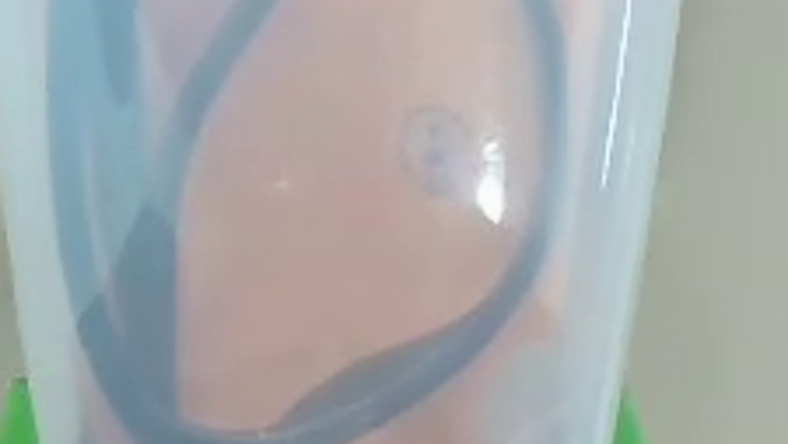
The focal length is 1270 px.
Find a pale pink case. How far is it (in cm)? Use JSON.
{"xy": [309, 152], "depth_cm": 10.5}
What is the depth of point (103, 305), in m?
0.11
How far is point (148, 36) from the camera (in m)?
0.10
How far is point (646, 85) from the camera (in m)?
0.11
